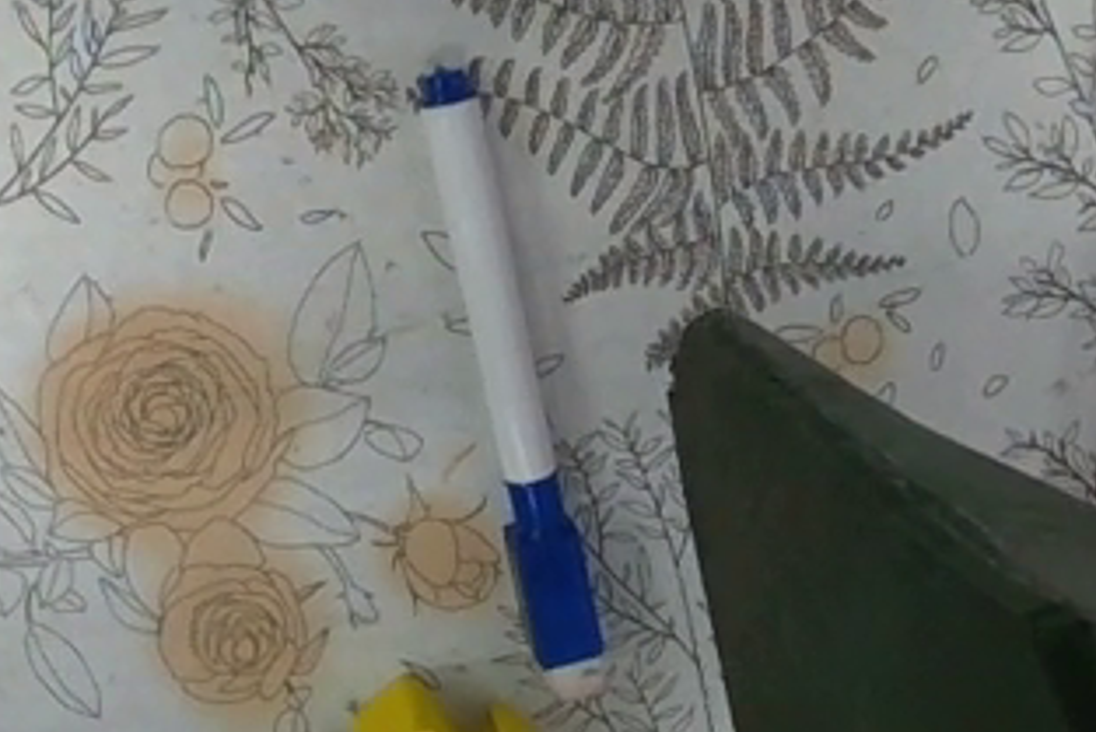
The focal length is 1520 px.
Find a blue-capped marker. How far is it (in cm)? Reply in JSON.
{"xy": [544, 537], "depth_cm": 25.9}
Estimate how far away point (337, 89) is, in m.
0.256
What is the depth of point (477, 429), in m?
0.267
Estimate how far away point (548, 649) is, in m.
0.259
